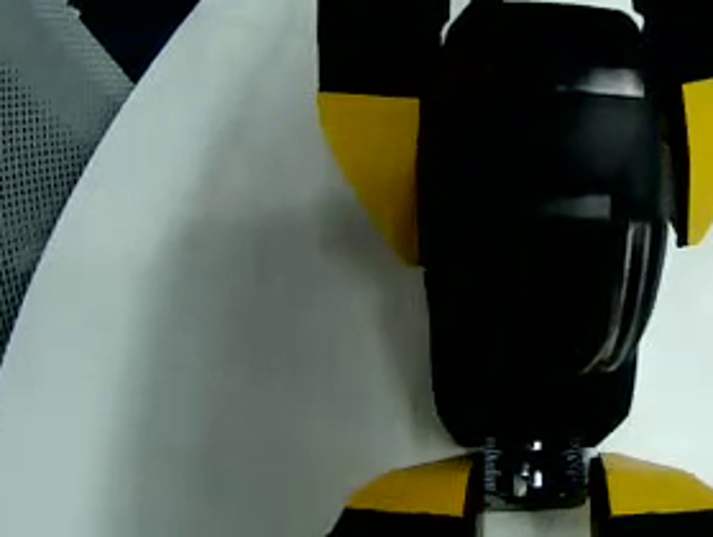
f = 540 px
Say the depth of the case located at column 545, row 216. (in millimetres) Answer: 80 millimetres
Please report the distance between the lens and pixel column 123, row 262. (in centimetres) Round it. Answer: 20 centimetres
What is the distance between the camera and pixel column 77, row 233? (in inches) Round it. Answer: 8 inches
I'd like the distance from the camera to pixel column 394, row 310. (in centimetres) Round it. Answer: 16 centimetres
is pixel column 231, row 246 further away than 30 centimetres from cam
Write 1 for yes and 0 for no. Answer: 0
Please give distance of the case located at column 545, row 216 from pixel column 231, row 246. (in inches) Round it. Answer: 5 inches
